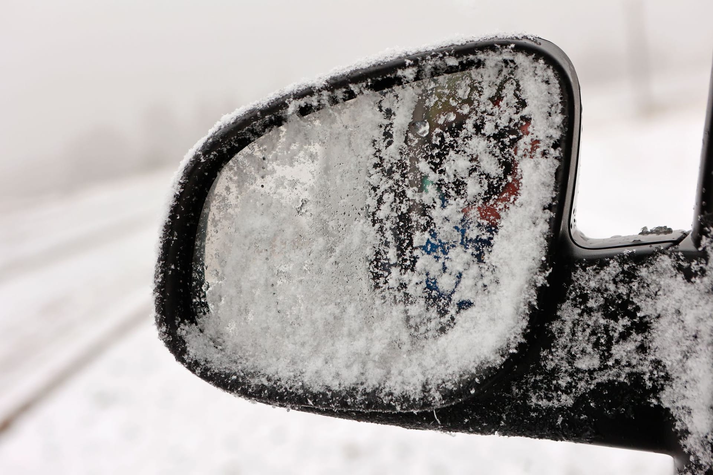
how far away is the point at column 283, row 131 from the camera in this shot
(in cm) 22.3 cm
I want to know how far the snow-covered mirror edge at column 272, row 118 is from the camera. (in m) 0.220 m
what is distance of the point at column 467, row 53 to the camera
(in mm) 194 mm
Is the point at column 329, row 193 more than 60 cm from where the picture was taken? no
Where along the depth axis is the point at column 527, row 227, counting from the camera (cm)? 19.5 cm
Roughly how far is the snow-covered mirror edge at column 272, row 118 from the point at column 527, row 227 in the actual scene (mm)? 103 mm
